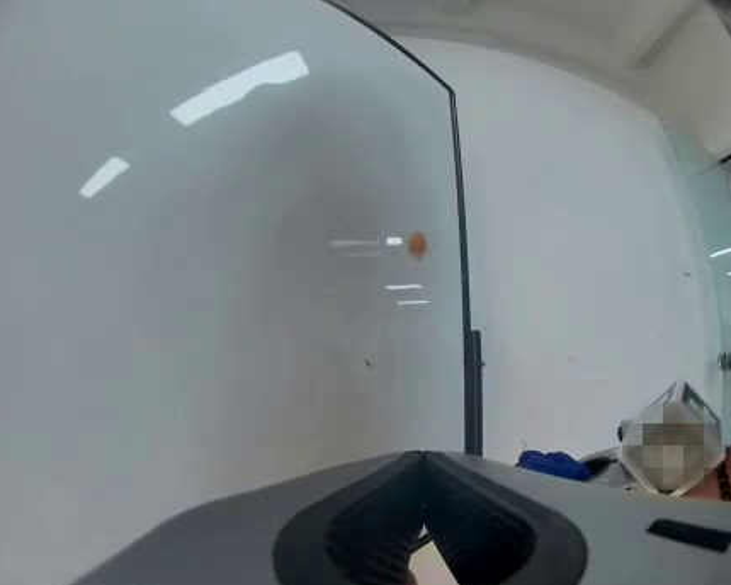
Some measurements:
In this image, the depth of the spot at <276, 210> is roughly 10.9 inches.
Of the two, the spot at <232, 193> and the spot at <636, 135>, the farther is the spot at <636, 135>.
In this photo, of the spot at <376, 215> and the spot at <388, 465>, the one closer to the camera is the spot at <388, 465>.
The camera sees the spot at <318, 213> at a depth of 12.0 inches.
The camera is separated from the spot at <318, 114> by 12.8 inches.
